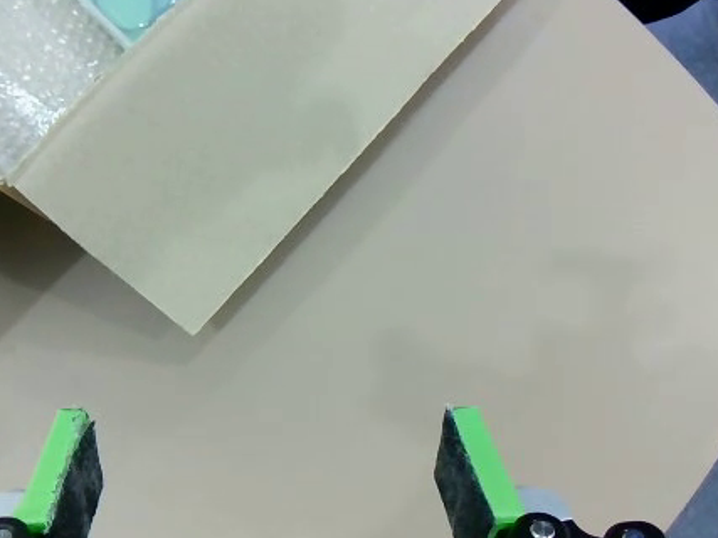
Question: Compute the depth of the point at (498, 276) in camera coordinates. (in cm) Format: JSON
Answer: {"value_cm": 36.8}

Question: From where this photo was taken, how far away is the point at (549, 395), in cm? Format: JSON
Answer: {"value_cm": 36.3}

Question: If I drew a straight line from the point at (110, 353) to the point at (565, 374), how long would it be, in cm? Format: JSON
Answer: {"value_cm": 27.9}

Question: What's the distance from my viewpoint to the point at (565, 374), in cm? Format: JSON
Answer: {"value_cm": 36.6}

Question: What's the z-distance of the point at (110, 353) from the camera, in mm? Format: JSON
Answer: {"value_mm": 334}

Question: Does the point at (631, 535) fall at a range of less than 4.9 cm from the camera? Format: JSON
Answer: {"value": false}

